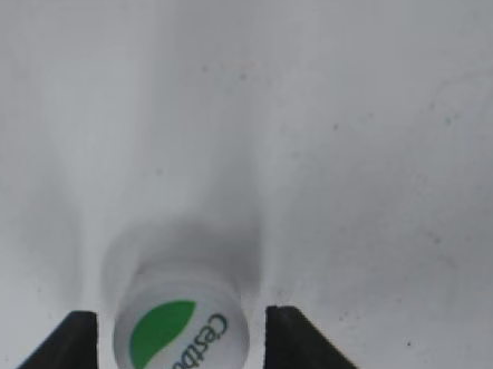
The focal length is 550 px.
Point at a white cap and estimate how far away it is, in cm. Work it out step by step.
Position in the image: (181, 334)
Opposite edges: (114, 336), (248, 336)
Apparent size = 248 − 114 = 134 px
Physical size ≈ 2.9 cm
Depth = focal length × physical size / apparent size = 550 × 2.9 / 134 = 11.9 cm
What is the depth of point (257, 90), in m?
0.109
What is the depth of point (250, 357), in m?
0.130
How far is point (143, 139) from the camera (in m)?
0.112
